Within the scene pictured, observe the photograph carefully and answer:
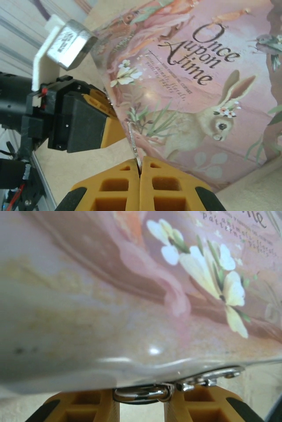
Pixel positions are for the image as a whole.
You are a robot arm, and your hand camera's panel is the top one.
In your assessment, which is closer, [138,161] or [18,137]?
[138,161]

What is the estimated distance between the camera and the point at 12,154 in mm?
465

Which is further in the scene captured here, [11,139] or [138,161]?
[11,139]

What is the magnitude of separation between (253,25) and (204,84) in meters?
0.077

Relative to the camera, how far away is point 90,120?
0.567 ft

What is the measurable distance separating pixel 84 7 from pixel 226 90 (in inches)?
27.31

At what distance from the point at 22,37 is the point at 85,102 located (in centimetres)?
57.9

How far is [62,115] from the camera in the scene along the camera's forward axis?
17.1cm

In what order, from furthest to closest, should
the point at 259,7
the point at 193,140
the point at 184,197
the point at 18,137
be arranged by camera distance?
the point at 18,137, the point at 259,7, the point at 193,140, the point at 184,197

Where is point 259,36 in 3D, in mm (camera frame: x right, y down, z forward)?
(111, -63, 159)

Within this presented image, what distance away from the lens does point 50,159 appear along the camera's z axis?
1.289 ft

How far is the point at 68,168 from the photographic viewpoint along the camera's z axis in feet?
1.127

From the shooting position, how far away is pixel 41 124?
150 millimetres

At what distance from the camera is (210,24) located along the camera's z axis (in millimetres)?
186

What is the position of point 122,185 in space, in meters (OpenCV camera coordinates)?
(-0.007, 0.034, 0.073)

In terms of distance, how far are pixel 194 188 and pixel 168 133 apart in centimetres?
8.5

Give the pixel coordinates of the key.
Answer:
[133, 142]

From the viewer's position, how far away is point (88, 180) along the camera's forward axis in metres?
0.069
